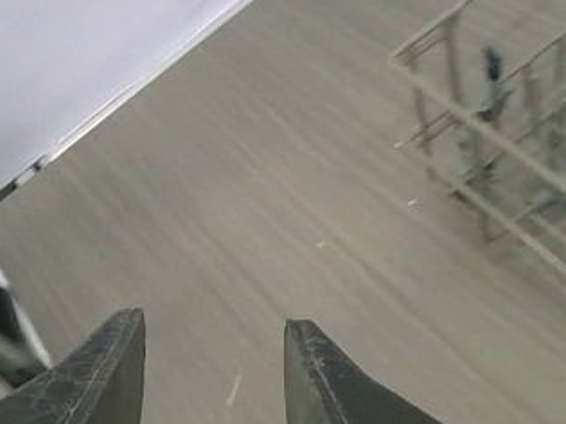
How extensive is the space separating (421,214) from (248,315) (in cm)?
14.3

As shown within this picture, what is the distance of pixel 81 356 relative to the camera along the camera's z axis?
113 mm

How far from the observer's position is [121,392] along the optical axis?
0.370 feet

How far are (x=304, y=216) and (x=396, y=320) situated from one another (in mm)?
113

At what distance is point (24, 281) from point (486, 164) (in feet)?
1.258

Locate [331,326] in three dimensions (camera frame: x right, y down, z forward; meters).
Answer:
(0.033, 0.079, 0.484)

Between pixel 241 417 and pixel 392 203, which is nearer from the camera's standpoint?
pixel 241 417

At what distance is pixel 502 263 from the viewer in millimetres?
474

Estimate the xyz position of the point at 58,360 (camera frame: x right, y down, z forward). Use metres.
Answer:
(-0.176, 0.116, 0.535)

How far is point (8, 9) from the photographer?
0.637 m

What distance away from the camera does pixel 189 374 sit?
0.494 meters

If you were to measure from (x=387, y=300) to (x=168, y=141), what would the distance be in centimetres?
25.8

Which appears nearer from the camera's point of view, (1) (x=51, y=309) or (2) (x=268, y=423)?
(2) (x=268, y=423)

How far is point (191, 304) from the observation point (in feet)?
1.724

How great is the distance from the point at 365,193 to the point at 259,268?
0.319ft

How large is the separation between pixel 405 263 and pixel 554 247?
0.095 metres

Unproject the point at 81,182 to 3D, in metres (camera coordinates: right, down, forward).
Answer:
(-0.184, -0.027, 0.633)

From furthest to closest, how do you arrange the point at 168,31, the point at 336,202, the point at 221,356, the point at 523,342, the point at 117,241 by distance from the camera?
the point at 168,31 → the point at 117,241 → the point at 336,202 → the point at 221,356 → the point at 523,342

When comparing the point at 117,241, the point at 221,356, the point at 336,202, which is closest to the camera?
the point at 221,356

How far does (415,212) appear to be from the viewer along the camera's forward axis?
513 millimetres

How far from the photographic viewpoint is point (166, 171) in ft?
1.996

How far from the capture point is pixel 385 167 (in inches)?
21.40

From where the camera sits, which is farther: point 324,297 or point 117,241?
point 117,241
